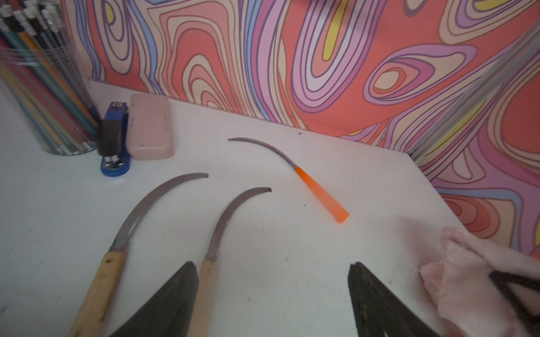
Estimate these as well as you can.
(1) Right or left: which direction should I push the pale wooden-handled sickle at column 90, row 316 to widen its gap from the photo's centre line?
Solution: Left.
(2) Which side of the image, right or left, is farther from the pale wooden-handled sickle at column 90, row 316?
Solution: Right.
